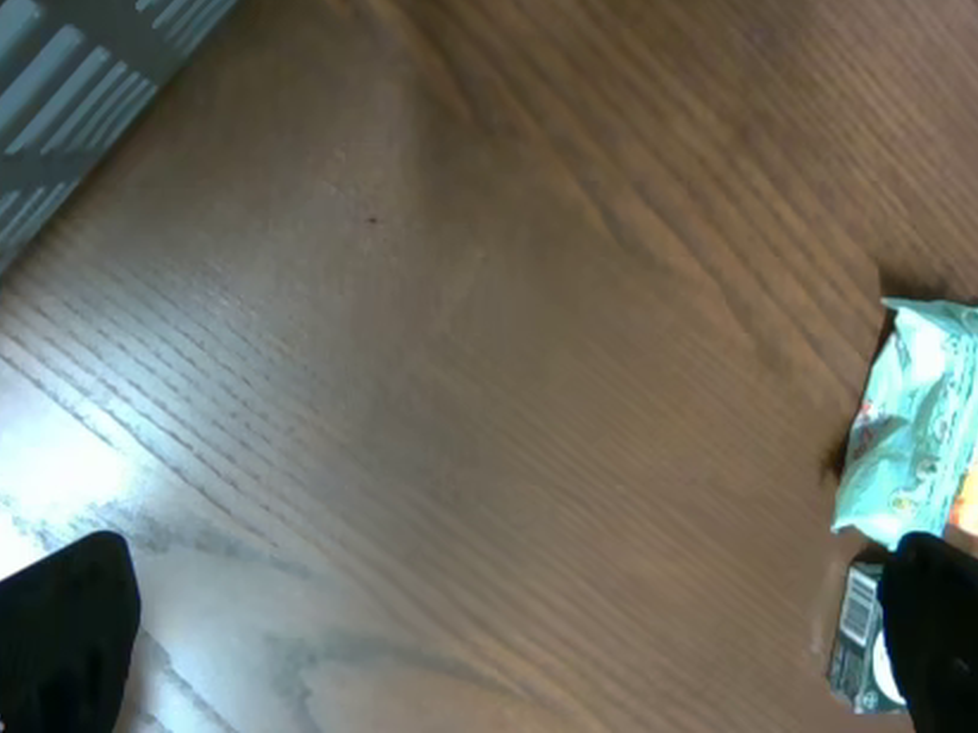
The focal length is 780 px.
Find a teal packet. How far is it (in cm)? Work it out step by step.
Location: (933, 374)
Edges: (888, 545), (949, 303)
Span in the image = √((949 - 888)² + (545 - 303)²) = 250 px
Actual span ≈ 10.9 cm
Distance from the camera = focal length · actual span / span in the image = 780 · 10.9 / 250 = 34.0 cm
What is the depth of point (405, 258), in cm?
30.2
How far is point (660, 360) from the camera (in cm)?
33.2
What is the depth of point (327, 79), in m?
0.287
